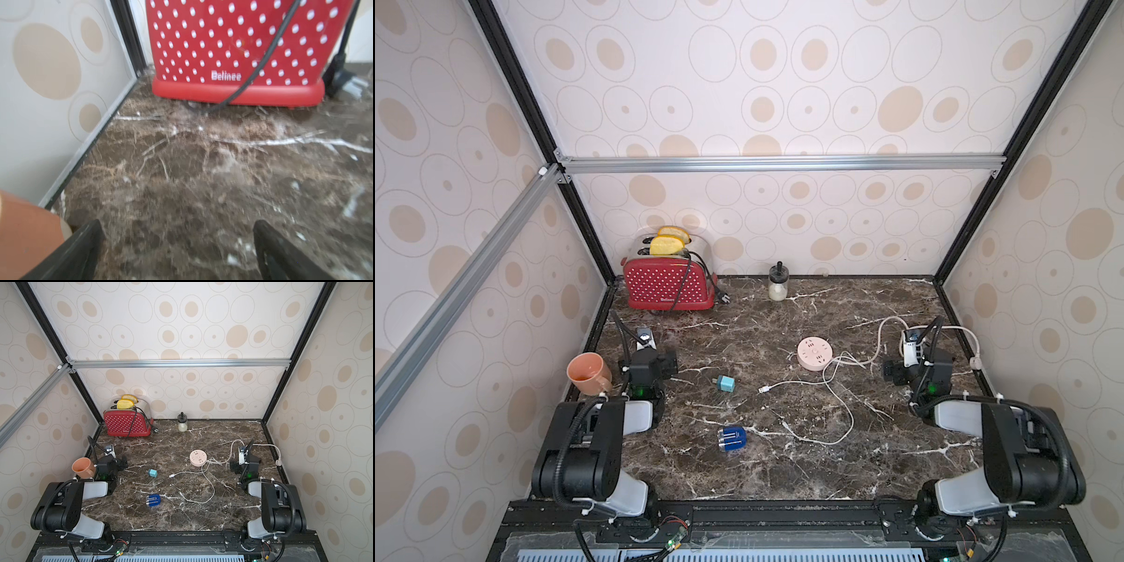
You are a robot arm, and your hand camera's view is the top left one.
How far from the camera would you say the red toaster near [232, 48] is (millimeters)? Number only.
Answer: 216
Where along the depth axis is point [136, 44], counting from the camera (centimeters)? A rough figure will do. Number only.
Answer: 41
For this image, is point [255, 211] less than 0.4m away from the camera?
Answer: yes
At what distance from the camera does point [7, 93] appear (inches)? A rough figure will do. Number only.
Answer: 7
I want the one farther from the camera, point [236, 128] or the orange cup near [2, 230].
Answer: point [236, 128]
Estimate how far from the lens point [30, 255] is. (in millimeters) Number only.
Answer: 113
